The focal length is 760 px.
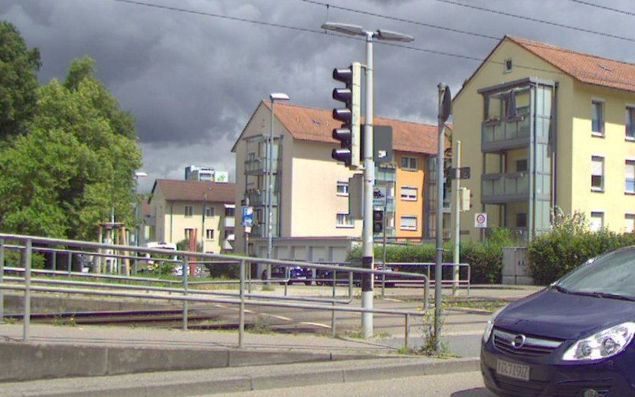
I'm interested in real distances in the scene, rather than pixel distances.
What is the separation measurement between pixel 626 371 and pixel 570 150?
105 ft

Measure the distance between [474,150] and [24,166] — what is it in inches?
902

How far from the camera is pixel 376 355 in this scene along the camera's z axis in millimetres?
8286

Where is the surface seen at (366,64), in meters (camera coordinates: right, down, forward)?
(0.68, -1.79, 10.76)

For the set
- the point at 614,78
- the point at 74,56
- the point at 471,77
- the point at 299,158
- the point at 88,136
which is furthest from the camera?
the point at 299,158

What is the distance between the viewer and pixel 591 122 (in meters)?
37.6

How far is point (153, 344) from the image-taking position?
7.38 metres

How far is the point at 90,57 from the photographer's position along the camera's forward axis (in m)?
57.6

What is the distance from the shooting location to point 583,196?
36.7 m

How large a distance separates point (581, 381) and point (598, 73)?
114 feet

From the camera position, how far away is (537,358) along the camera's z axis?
6.51 meters

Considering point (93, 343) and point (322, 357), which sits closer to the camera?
point (93, 343)

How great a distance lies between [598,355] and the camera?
20.4 feet

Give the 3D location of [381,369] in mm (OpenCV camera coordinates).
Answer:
(658, 1697, 7797)

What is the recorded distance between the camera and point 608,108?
37808mm

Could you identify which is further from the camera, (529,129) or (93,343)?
(529,129)

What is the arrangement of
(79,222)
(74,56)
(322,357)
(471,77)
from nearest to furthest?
(322,357) < (471,77) < (79,222) < (74,56)

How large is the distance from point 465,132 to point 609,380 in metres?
37.1

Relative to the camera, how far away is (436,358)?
8208mm

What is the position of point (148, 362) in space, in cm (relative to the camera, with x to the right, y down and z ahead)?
(-161, 150, 726)

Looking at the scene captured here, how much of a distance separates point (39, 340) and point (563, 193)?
3275 centimetres

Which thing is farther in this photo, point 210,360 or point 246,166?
point 246,166

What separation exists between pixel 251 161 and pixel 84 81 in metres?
15.8
